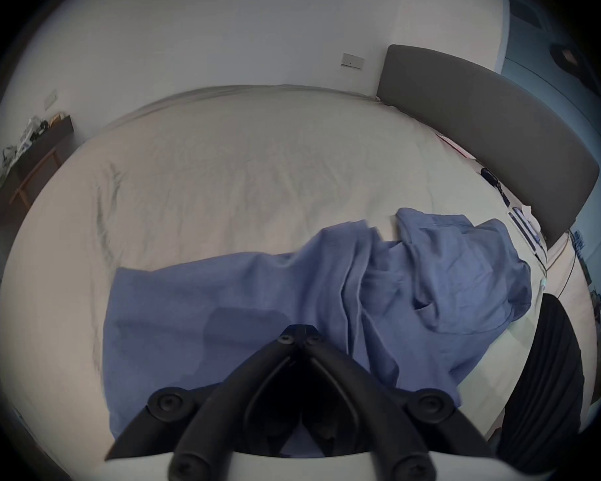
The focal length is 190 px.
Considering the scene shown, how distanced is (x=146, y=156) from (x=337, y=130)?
0.423 metres

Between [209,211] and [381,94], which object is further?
[381,94]

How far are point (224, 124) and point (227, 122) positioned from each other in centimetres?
1.5

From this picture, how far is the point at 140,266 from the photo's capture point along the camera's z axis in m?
0.137

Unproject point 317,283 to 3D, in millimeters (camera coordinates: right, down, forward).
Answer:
(15, 36, 153)

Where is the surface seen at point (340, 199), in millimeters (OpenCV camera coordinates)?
(48, -50, 221)

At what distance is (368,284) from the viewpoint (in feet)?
0.518

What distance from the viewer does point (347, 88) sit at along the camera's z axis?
41.56 inches

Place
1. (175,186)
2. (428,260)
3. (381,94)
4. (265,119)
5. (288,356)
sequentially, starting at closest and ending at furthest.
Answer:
(288,356) < (428,260) < (175,186) < (265,119) < (381,94)

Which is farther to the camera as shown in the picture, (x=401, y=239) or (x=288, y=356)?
(x=401, y=239)

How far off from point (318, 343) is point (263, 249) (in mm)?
102

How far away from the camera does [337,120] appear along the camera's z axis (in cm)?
45.5

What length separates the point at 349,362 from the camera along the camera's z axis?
67mm

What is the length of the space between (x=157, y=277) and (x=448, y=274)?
0.985 ft

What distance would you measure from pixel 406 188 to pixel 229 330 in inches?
11.89

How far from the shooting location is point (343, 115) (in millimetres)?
504

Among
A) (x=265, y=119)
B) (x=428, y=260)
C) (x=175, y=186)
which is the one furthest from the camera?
(x=265, y=119)

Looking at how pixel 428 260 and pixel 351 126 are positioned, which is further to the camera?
pixel 351 126

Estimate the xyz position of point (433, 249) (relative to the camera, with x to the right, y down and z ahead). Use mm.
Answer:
(157, 10, 187)

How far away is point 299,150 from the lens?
295 millimetres

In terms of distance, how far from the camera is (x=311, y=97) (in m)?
0.676

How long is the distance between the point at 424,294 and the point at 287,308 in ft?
0.445

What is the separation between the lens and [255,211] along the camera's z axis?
0.635 feet
